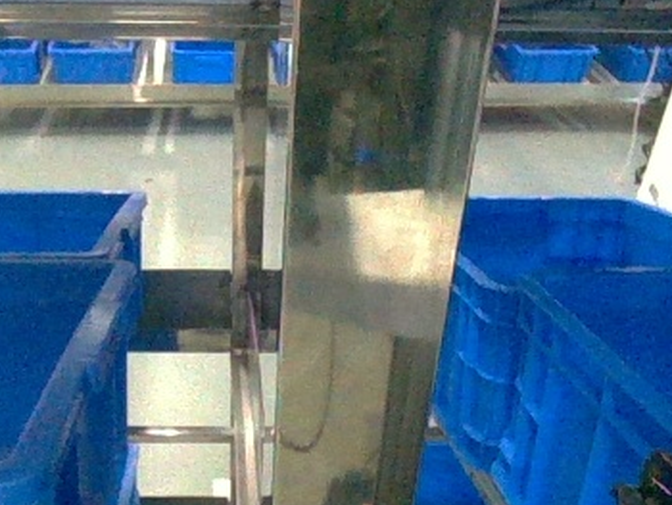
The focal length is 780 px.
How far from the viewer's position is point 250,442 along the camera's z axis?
2.216ft

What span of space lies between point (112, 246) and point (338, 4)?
0.552 m

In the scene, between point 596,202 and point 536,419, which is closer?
point 536,419

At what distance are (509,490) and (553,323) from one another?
0.469ft

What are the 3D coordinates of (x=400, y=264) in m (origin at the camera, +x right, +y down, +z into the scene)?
(0.013, 0.003, 0.167)

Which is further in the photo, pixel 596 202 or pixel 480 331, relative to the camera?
pixel 596 202

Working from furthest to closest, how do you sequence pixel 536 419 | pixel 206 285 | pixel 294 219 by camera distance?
1. pixel 206 285
2. pixel 536 419
3. pixel 294 219

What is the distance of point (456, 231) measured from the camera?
16.6 cm

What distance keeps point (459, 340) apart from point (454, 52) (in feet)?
1.821

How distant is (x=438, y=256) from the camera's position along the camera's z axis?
0.168 metres

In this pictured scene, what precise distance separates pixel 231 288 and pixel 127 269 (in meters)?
0.398

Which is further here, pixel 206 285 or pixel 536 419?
pixel 206 285

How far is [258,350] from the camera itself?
2.746 feet

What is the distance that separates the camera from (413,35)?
14.7cm

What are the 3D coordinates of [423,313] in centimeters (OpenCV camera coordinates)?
(1.9, 1.4, 17.3)

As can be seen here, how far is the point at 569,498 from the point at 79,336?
316 millimetres

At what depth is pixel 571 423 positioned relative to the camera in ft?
1.597

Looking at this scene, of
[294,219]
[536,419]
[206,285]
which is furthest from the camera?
[206,285]

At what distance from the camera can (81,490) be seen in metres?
0.399

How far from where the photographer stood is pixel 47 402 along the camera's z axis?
350 mm

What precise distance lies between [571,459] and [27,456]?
331mm

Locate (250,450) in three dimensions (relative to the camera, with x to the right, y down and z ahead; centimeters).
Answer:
(-7.5, 17.4, 66.7)

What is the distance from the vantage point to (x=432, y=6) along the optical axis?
0.145 m
